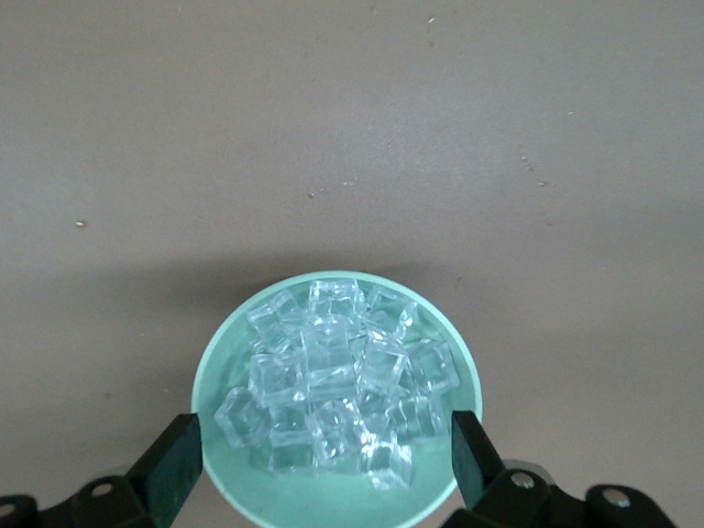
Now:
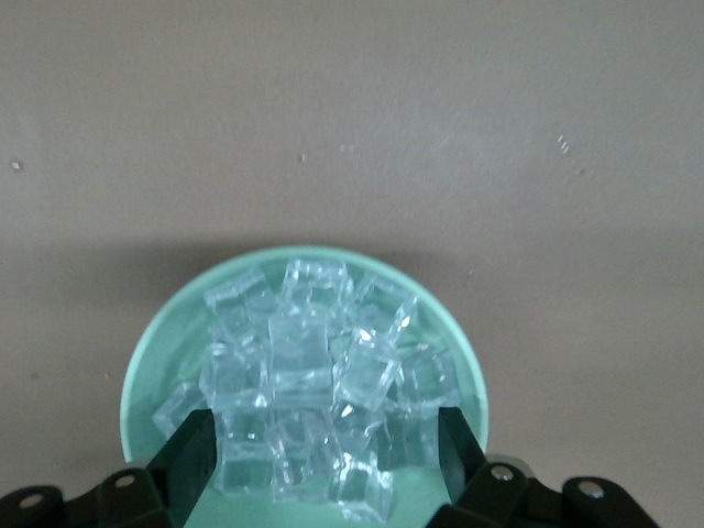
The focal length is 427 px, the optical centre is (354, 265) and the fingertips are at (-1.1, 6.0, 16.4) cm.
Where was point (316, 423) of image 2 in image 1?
[345, 410]
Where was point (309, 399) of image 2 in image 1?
[337, 392]
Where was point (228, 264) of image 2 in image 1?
[263, 291]
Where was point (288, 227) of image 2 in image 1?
[306, 252]
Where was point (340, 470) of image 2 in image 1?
[368, 446]
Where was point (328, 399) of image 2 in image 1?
[352, 390]
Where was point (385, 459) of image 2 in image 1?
[403, 434]
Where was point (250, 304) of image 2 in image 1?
[283, 319]
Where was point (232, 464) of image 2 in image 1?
[279, 449]
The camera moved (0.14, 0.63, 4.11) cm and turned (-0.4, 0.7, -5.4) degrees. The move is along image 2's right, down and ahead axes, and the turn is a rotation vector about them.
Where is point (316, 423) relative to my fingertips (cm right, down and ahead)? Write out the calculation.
In image 1: (345, 410)
Lens distortion: small
Corrected for the turn = (345, 410) rotated by (0.4, -0.7, 5.4) degrees = (326, 405)
Disparity in y = 405 − 423 = -18 px
Pixels from centre = 405 − 265 = 140 px
Depth = (focal length × move down − pixels from centre × move ahead) ÷ disparity = (427 × 0.63 − 140 × 4.11) ÷ (-18) = (269.01 − 575.4) ÷ (-18) = -306.39 ÷ (-18) = 17.0 cm
Right of the camera = (x − centre x) × depth ÷ focal length = (316 − 354) × 17.0 ÷ 427 = -1.5 cm
Down from the camera = (y − centre y) × depth ÷ focal length = (423 − 265) × 17.0 ÷ 427 = 6.3 cm
From the fingertips = (right, down, depth) − fingertips = (-1.5, 6.3, 17.0) − (-1.1, 6.0, 16.4) = (-0.4, 0.3, 0.6) cm
Between the fingers? maybe
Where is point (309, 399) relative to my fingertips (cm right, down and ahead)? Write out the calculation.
In image 1: (337, 392)
Lens distortion: small
Corrected for the turn = (337, 392) rotated by (0.4, -0.7, 5.4) degrees = (320, 386)
Disparity in y = 386 − 399 = -13 px
Pixels from centre = 386 − 265 = 121 px
Depth = (focal length × move down − pixels from centre × move ahead) ÷ disparity = (427 × 0.63 − 121 × 4.11) ÷ (-13) = (269.01 − 497.31) ÷ (-13) = -228.3 ÷ (-13) = 17.6 cm
Right of the camera = (x − centre x) × depth ÷ focal length = (309 − 354) × 17.6 ÷ 427 = -1.9 cm
Down from the camera = (y − centre y) × depth ÷ focal length = (399 − 265) × 17.6 ÷ 427 = 5.5 cm
From the fingertips = (right, down, depth) − fingertips = (-1.9, 5.5, 17.6) − (-1.1, 6.0, 16.4) = (-0.8, -0.5, 1.2) cm
Between the fingers? maybe
